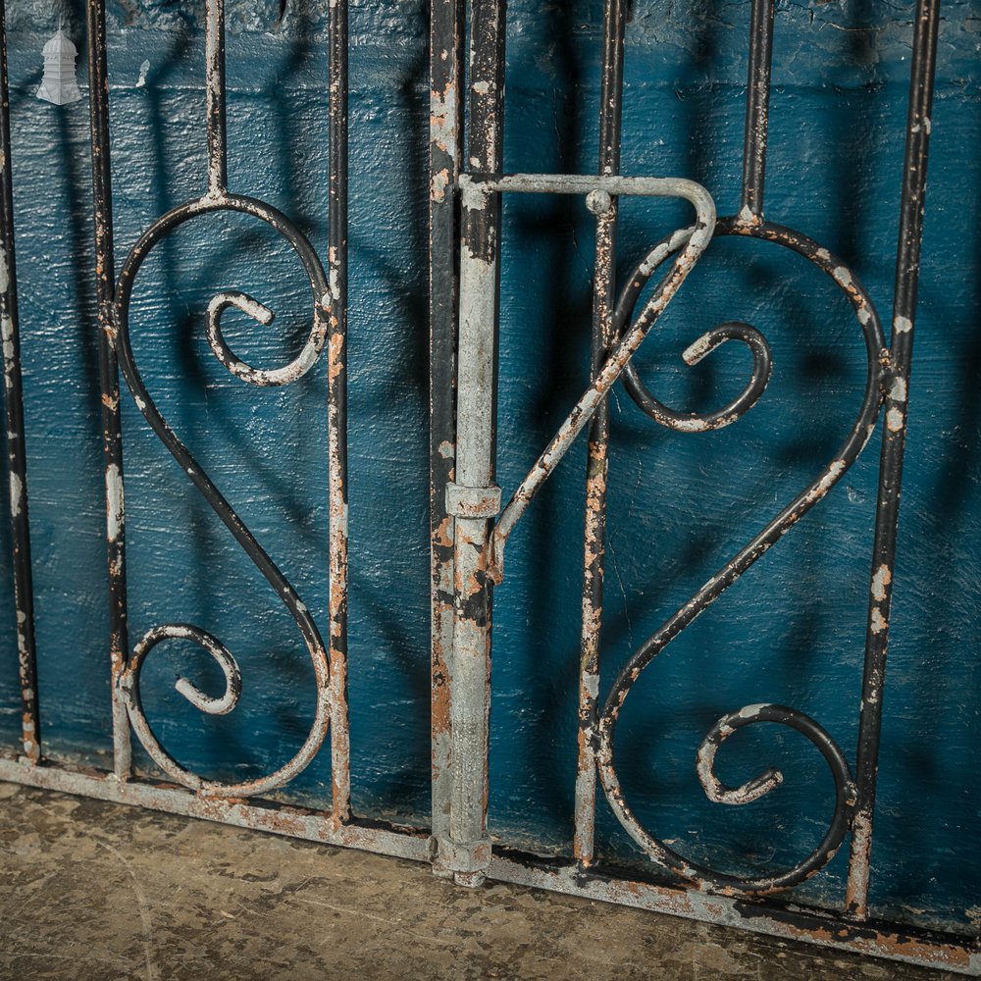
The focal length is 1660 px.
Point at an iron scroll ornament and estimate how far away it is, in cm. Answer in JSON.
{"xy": [742, 565], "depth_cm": 107.4}
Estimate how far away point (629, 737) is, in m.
1.214
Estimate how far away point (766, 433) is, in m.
1.143
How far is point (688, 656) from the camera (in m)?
1.190
